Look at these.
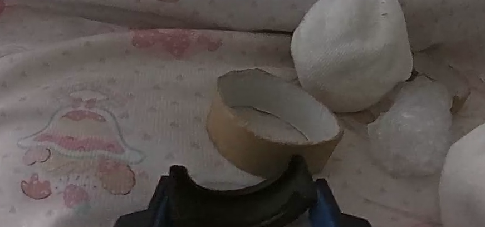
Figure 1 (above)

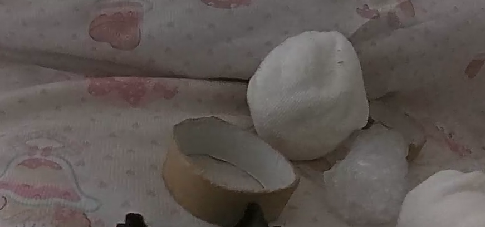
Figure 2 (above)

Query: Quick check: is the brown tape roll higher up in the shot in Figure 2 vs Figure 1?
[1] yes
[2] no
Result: 2
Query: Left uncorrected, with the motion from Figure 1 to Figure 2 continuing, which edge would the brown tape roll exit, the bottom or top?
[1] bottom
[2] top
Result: 1
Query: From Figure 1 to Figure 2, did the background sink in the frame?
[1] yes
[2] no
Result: 1
